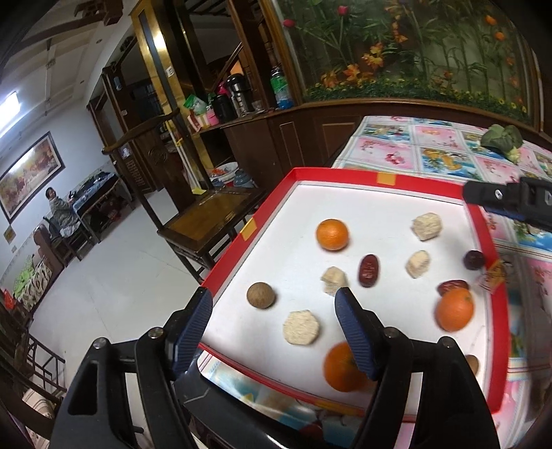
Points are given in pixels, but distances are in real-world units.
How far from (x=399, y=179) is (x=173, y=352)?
11.22 inches

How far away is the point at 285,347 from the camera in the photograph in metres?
0.143

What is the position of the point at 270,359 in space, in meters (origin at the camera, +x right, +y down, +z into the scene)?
(-0.003, 0.093, 0.138)

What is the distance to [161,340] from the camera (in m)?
0.067

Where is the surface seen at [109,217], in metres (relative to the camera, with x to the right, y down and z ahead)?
(-2.900, -0.291, 2.918)

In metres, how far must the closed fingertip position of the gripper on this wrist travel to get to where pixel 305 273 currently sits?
0.067

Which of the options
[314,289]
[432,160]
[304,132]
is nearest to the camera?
[314,289]

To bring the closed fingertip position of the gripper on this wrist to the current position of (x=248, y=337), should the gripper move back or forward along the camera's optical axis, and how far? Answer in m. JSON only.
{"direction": "forward", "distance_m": 0.025}

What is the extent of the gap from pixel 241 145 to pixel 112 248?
214.5 cm

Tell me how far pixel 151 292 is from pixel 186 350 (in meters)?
1.613

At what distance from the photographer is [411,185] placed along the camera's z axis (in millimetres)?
229

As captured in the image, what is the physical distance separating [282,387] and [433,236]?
0.659ft

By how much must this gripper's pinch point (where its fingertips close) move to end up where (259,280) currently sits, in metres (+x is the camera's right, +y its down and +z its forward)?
(-0.013, 0.010, 0.067)

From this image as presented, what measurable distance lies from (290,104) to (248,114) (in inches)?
14.54

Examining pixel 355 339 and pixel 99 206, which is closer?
pixel 355 339

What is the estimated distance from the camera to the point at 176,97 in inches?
60.31

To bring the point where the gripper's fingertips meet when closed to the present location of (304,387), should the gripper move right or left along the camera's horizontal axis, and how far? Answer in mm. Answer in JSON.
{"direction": "right", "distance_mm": 21}

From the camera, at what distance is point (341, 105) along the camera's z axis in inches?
42.98

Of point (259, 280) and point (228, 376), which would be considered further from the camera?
point (259, 280)

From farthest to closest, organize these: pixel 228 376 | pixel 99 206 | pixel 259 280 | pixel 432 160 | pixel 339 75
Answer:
1. pixel 99 206
2. pixel 339 75
3. pixel 432 160
4. pixel 259 280
5. pixel 228 376

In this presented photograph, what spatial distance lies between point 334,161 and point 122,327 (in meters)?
1.678

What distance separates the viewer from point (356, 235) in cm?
20.9

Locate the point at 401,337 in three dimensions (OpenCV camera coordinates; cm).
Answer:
(5.1, 4.1, 6.6)

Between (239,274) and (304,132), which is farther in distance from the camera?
(304,132)

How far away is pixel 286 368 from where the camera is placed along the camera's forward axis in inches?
5.14

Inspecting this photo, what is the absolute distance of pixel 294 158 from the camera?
1478 millimetres

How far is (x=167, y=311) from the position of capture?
3.932 ft
